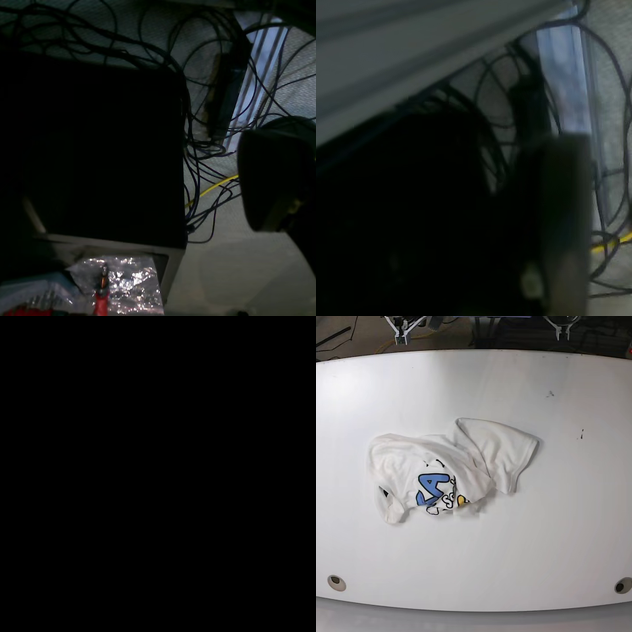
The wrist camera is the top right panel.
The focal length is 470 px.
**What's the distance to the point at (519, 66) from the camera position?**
Depth: 0.684 m.

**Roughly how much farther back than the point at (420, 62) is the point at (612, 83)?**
It's 0.316 m deeper.

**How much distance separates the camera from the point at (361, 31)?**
I'd estimate 0.278 m.

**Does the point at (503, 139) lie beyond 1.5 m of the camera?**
no

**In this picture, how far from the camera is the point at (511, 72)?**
That's 0.694 m.

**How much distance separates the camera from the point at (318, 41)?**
The camera is 0.255 m from the point at (318, 41).

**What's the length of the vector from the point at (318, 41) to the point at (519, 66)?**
The distance is about 0.455 m.

